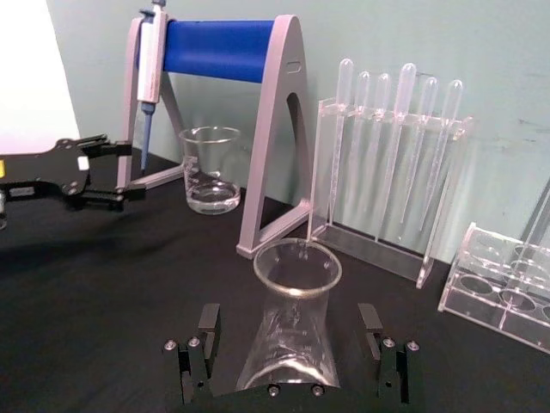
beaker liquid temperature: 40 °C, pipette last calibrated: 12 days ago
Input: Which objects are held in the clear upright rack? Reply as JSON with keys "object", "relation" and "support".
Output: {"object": "test tubes", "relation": "in", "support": "clear rack"}
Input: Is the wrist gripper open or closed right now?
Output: The gripper is open.
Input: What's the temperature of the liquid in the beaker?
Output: 40 °C
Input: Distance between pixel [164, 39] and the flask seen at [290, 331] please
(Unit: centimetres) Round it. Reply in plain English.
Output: Between pixel [164, 39] and the flask seen at [290, 331], the distance is 44 cm.
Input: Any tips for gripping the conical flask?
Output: Grip gently, it's fragile glass
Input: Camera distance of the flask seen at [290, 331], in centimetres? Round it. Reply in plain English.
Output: The flask seen at [290, 331] appears at a camera distance of 18 cm.
